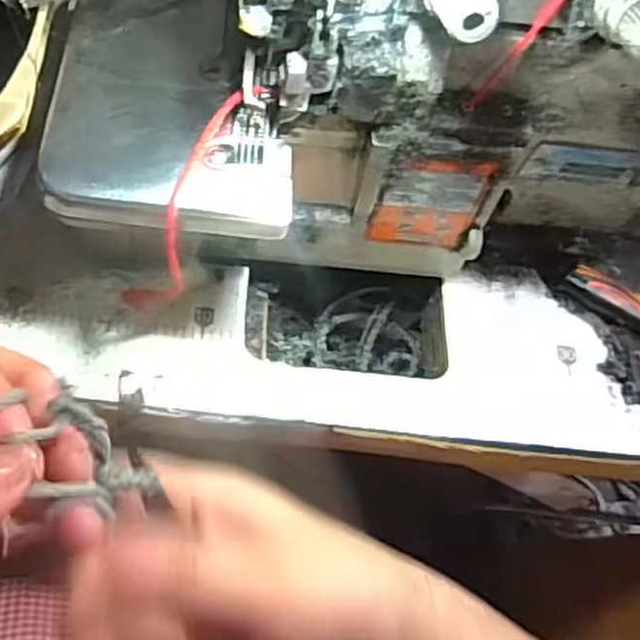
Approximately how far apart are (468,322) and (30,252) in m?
0.247

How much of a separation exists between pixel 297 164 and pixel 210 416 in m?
0.136

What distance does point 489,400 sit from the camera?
1.368ft

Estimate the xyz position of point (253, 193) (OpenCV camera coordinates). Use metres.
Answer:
(-0.030, -0.057, 0.320)

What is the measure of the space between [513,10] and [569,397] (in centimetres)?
22.0

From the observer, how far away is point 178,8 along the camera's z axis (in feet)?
1.131

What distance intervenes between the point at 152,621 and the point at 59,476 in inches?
2.93

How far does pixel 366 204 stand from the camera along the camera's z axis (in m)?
0.361

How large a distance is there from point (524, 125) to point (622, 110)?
47 mm

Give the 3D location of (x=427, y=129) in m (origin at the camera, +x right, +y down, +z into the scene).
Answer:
(0.047, -0.087, 0.327)

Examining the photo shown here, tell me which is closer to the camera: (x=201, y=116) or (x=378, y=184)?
(x=201, y=116)

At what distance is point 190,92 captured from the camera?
323mm

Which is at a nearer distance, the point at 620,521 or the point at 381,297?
the point at 381,297

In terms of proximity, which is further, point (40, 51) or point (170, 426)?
point (170, 426)

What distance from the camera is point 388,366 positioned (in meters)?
0.513

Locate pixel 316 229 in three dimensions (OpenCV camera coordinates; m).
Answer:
(-0.003, -0.049, 0.381)

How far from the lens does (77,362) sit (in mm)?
366

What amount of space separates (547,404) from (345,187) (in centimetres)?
16.4

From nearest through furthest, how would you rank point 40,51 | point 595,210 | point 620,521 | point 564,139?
point 40,51
point 564,139
point 595,210
point 620,521

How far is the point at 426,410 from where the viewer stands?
40.4cm

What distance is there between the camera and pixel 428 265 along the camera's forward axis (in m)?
0.421

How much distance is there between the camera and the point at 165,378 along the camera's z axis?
375 mm

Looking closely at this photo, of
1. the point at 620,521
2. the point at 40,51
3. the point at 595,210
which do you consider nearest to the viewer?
the point at 40,51
